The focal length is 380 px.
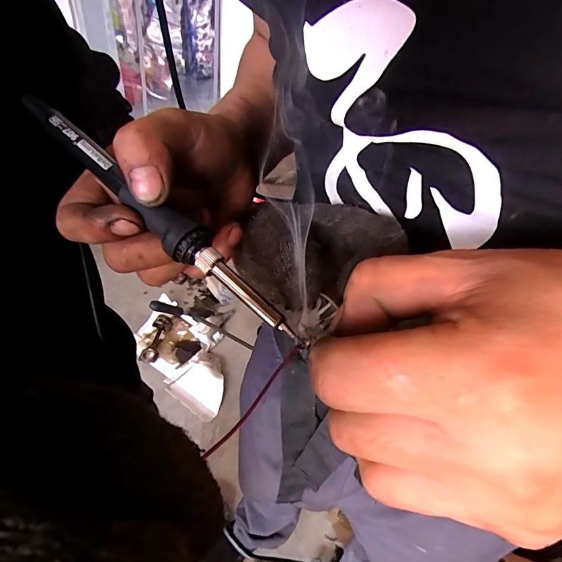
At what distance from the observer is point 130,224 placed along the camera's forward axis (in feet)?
0.606

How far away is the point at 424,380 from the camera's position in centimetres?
9.7

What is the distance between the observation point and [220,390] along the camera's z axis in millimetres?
1409

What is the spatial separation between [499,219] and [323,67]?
0.378 ft

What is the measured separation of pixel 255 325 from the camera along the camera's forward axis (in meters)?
1.639

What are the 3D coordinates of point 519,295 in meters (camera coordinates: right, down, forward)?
(0.066, 0.004, 0.105)

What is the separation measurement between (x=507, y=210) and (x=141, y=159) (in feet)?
0.551

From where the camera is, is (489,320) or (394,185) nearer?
(489,320)

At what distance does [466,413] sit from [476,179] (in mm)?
114

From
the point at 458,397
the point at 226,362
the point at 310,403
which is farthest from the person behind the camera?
the point at 226,362

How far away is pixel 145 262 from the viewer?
0.203 m

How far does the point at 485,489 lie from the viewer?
3.94 inches

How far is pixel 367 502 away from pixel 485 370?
0.405 m

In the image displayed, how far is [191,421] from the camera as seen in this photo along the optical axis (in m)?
1.350

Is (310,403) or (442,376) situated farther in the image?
(310,403)

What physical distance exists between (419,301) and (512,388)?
0.049m

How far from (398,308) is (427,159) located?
83 millimetres

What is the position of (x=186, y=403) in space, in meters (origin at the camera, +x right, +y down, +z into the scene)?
(-0.341, 0.443, 1.360)

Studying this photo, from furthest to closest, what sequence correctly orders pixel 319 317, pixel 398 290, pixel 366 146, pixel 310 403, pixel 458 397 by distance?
pixel 310 403 → pixel 366 146 → pixel 319 317 → pixel 398 290 → pixel 458 397

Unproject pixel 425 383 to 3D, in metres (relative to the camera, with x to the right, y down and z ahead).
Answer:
(0.037, 0.026, 0.097)

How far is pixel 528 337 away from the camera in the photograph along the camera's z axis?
0.093 m

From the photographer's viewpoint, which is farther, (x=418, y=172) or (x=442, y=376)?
(x=418, y=172)

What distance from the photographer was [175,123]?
18.9cm
